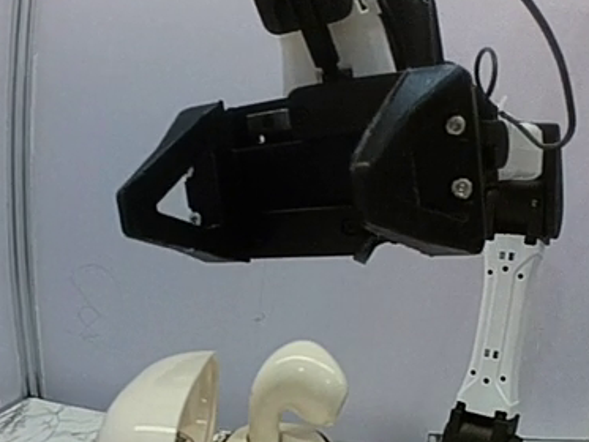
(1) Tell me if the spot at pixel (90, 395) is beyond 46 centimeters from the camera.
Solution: yes
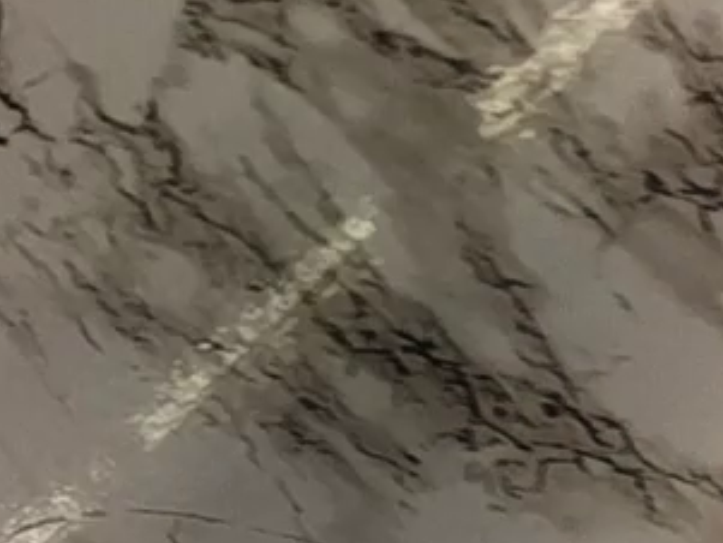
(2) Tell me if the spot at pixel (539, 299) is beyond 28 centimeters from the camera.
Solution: no
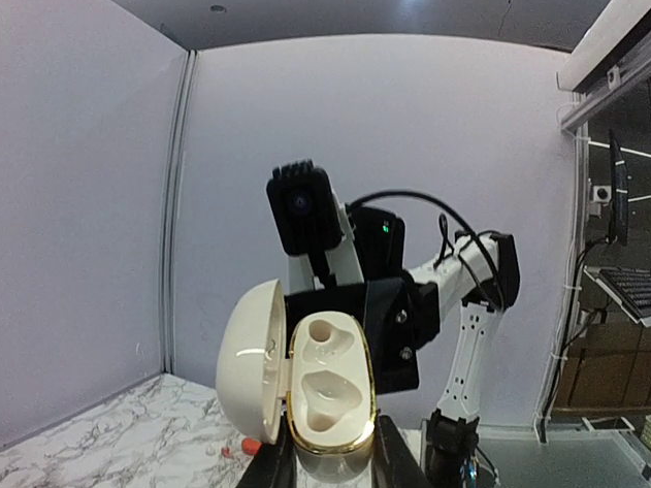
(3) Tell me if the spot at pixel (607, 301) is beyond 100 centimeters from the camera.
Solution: no
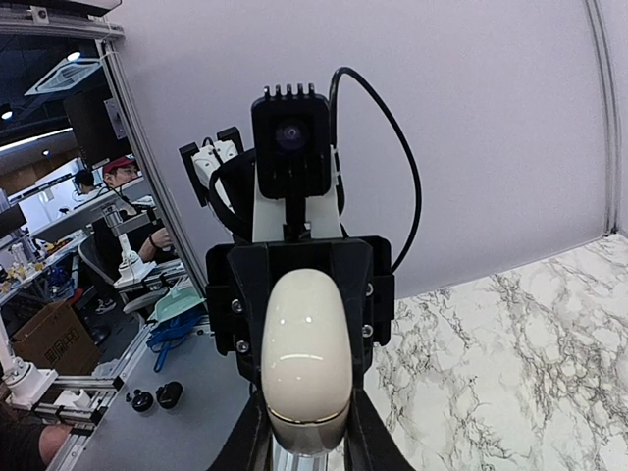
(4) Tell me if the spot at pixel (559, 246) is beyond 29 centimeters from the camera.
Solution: yes
